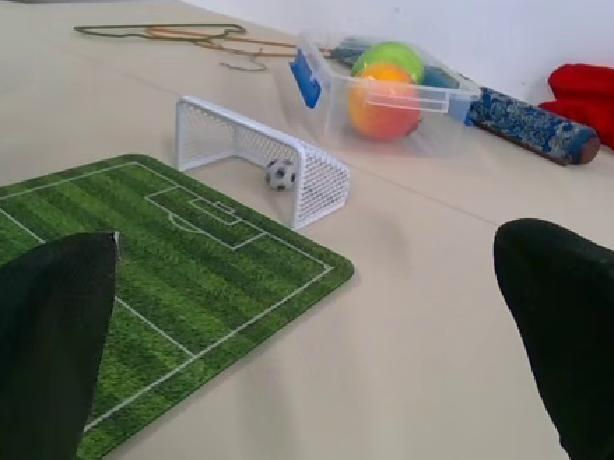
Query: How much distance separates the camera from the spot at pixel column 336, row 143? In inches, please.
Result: 19.4 inches
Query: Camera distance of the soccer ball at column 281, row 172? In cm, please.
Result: 38.3 centimetres
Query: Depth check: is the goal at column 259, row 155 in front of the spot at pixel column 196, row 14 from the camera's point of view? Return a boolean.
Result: true
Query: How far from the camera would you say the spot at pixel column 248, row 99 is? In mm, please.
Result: 563 millimetres
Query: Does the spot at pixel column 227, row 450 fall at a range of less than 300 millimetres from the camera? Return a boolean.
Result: true
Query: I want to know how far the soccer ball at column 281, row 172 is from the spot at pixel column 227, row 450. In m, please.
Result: 0.222 metres
